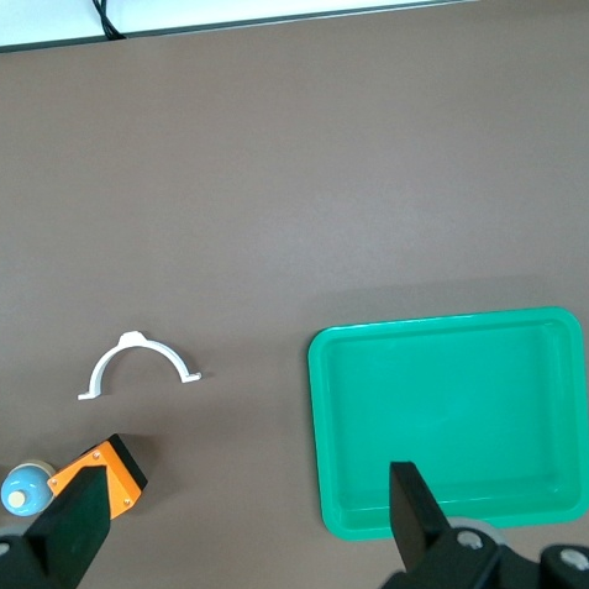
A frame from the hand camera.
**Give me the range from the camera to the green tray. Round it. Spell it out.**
twenty-four inches

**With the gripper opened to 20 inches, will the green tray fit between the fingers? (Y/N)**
Y

